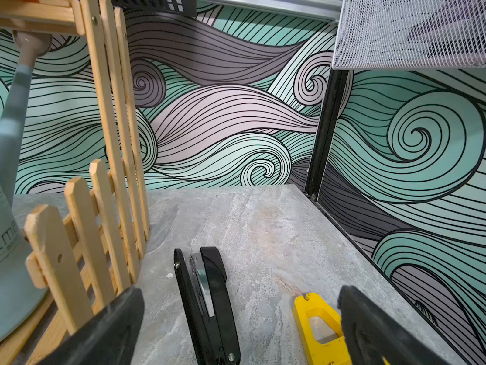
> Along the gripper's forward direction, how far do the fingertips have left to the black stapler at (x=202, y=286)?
10.1 cm
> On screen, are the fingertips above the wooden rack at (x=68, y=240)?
no
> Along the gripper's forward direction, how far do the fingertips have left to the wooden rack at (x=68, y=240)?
3.8 cm
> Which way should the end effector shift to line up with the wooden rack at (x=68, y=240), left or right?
left
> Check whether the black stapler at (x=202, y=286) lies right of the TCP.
no
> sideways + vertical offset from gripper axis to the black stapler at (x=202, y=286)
left by 4.2 cm, down by 12.6 cm
